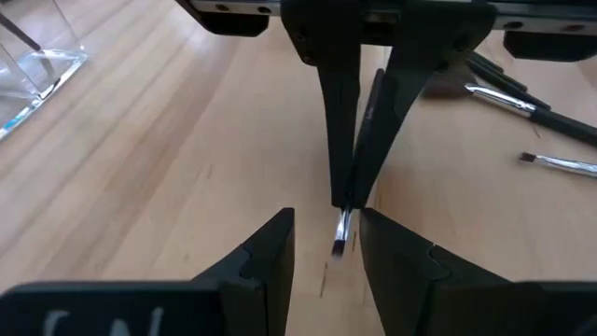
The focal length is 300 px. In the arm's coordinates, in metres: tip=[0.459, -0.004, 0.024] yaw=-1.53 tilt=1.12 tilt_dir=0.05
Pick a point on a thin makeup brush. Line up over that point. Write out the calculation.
Thin makeup brush: pixel (341, 229)
Spot straight below the gripper: (326, 257)
Error right in the image ~ 0.006 m
Error up in the image ~ 0.010 m
Image right, in the arm's axes = (cos(yaw), sin(yaw)) = (cos(-1.53), sin(-1.53)) = (0.041, -0.999)
Image up, in the arm's axes = (-sin(yaw), cos(yaw)) = (0.999, 0.041)
Move = error right * image right + error up * image up = 0.006 * (0.041, -0.999) + 0.010 * (0.999, 0.041) = (0.010, -0.006) m
Target = tip + move = (0.459, -0.004) + (0.010, -0.006) = (0.469, -0.010) m
Length of the move = sqrt(0.010**2 + (-0.006)**2) = 0.012 m
Already lined up (within 0.02 m)? 0.012 < 0.02, so yes
